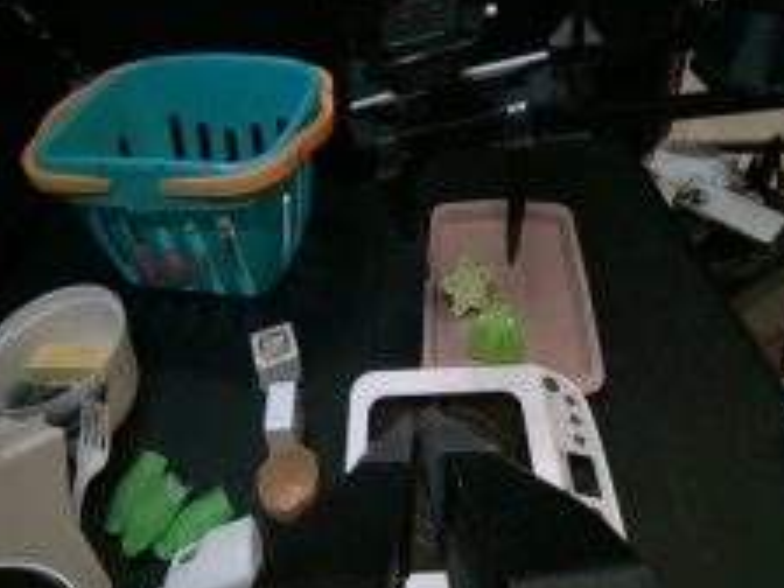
The true width of the teal basket is 24 cm.
Looking through the camera, the teal basket is about 57 cm away.
